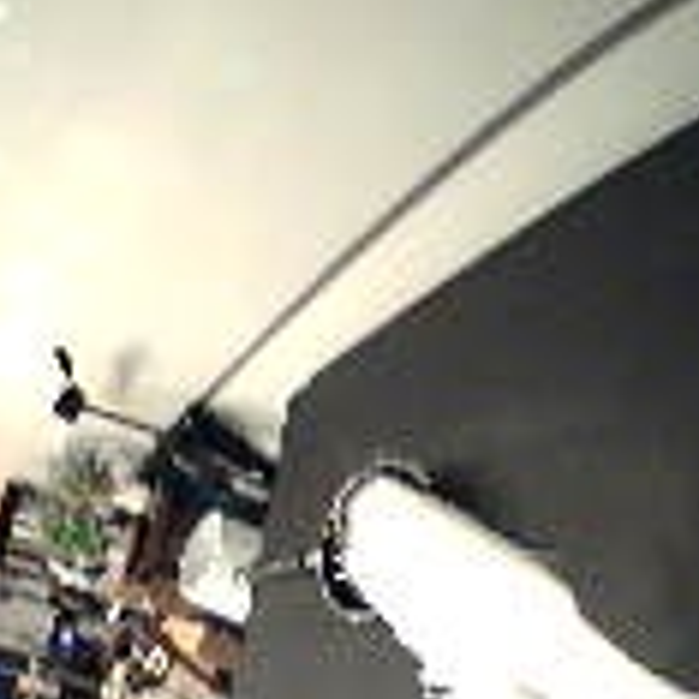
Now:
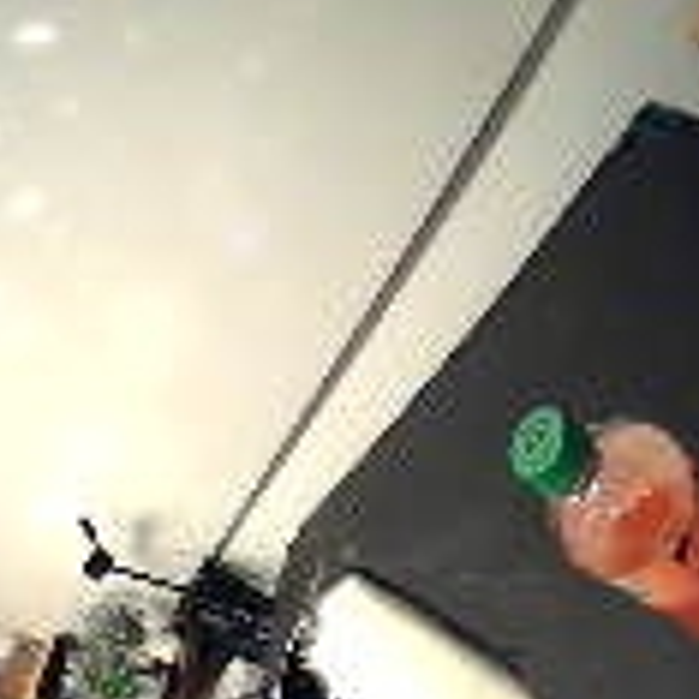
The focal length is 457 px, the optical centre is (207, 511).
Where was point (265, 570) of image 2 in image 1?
[256, 422]
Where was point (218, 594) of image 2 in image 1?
[198, 442]
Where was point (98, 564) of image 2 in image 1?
[68, 404]
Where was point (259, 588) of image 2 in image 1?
[246, 439]
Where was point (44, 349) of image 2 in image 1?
[38, 135]
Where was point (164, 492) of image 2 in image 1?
[159, 323]
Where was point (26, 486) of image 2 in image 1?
out of view
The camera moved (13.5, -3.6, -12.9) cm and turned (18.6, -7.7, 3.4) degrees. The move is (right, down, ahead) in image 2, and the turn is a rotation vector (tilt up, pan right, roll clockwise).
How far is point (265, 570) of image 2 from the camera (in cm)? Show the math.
Same point in image 1: (256, 422)
Lens distortion: small
Without the rotation = (256, 422) rotated by (-18.6, 7.7, -3.4) degrees = (318, 567)
Shift in x = 318 - 265 = 53 px
Pixels from centre = 318 - 207 = 111 px
Depth = (focal length * move right - pixels from centre * move ahead) / shift = (457 * 13.5 - 111 * (-12.9)) / 53 = (6169.5 - (-1431.9)) / 53 = 7601.4 / 53 = 143.4 cm
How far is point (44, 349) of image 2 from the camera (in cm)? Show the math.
Same point in image 1: (38, 135)
Lens distortion: too large to triangulate
Depth by eye ~ 93.8 cm
